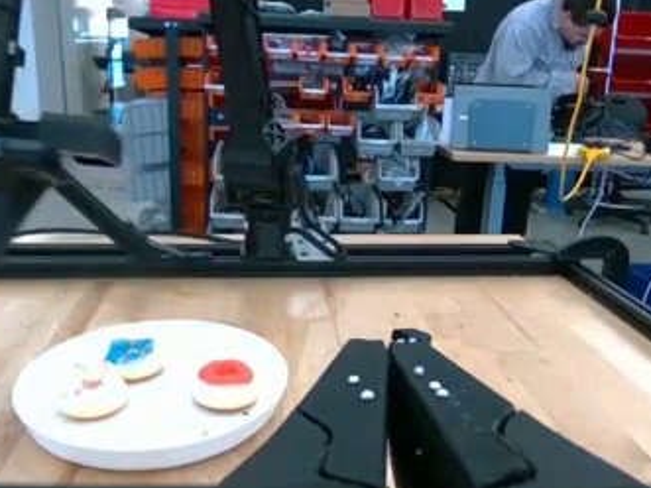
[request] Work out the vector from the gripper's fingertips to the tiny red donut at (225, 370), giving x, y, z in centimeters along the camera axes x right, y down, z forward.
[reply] -8.2, 7.4, 36.0
